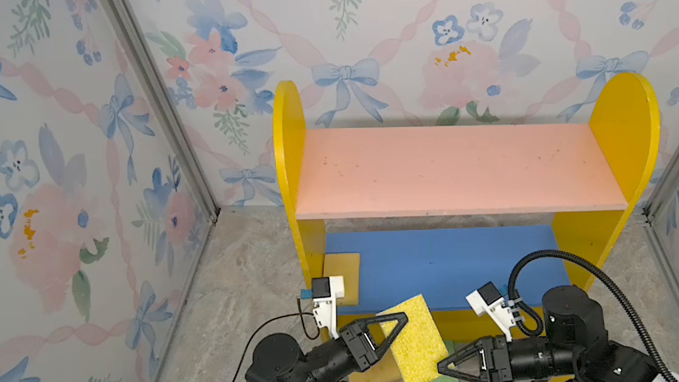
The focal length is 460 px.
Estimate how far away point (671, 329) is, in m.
1.01
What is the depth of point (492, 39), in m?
0.93
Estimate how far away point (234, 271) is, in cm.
110.6
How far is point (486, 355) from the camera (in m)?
0.62
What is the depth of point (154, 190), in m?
1.00
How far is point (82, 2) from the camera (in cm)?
78.2
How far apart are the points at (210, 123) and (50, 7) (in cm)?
38.1
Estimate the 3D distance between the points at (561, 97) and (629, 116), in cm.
44.1
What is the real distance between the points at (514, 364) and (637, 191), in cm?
30.4
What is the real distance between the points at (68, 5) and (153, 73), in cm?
20.0
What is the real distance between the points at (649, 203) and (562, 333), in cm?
83.9
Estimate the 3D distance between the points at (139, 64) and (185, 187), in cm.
31.4
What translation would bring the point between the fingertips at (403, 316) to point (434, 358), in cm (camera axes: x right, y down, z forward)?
4.6, 5.7, -2.0
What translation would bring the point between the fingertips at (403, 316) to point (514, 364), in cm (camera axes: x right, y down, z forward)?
15.0, 5.6, -6.5
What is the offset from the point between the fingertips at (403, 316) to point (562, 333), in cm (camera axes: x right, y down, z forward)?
20.0, 0.7, -10.6
